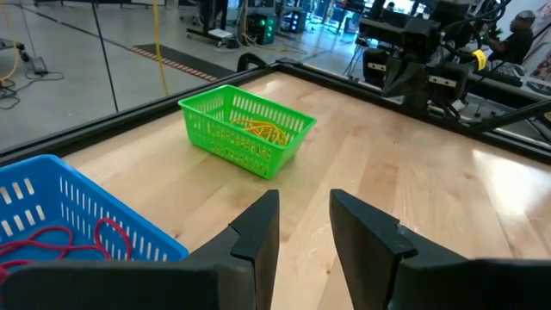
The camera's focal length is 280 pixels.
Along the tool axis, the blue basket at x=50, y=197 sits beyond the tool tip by 9.9 cm.
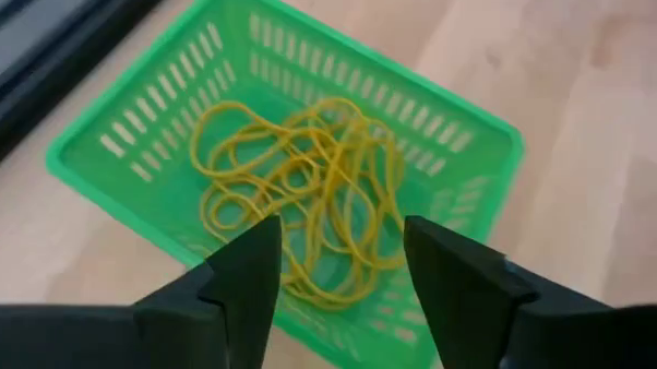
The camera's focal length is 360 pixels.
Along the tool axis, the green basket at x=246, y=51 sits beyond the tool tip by 9.6 cm.
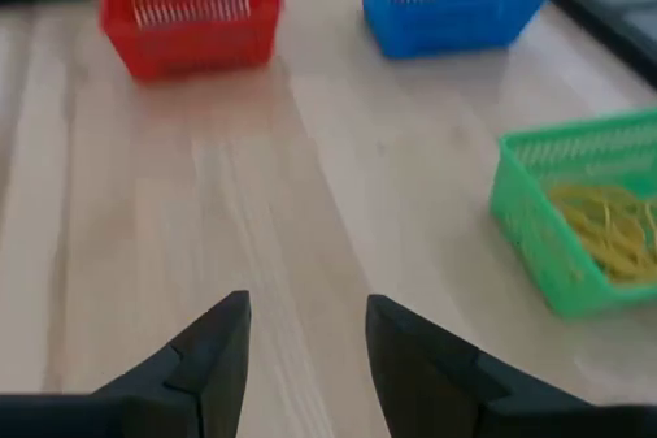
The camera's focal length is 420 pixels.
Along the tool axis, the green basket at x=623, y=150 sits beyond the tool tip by 18.4 cm.
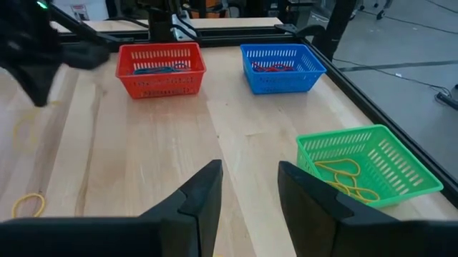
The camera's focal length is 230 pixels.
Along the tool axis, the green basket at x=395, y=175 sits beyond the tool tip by 19.1 cm.
